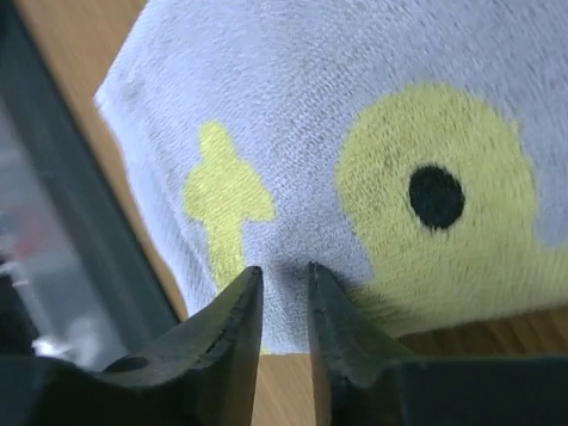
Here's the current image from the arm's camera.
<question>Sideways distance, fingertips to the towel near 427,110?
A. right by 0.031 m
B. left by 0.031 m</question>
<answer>A.</answer>
